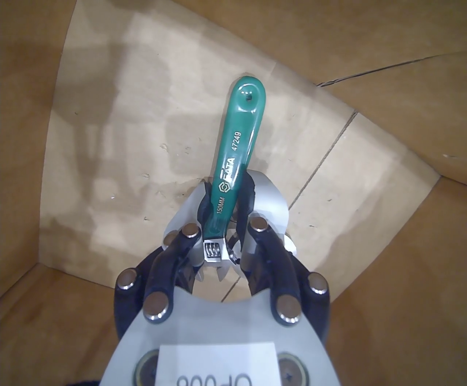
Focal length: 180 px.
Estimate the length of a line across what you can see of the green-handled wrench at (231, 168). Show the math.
Real size: about 12.3 cm
Opposite edges: (211, 262), (252, 77)
Size in pixels = sqrt((252 - 211)^2 + (262 - 77)^2) = 189 px
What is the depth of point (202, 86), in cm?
10.3
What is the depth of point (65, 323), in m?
0.118
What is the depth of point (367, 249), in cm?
15.5
